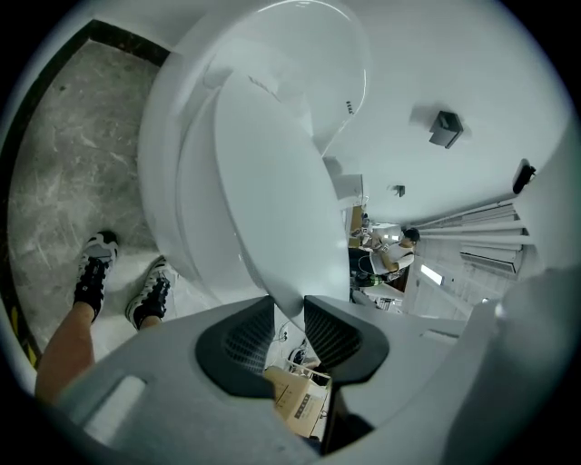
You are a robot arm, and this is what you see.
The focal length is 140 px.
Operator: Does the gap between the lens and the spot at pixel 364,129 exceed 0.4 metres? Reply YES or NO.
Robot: YES
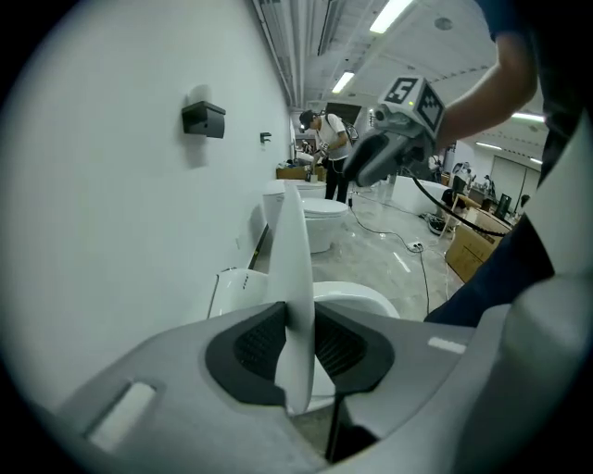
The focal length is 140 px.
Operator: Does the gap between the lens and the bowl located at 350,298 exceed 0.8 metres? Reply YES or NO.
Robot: NO
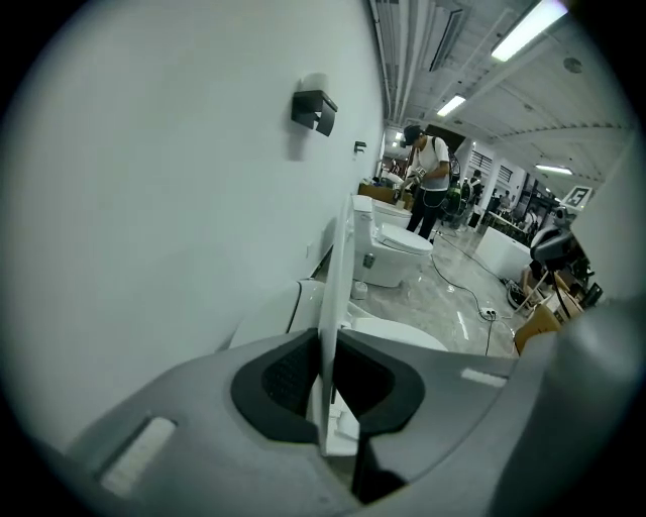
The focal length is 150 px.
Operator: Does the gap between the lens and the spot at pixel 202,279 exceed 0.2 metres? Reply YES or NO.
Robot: YES
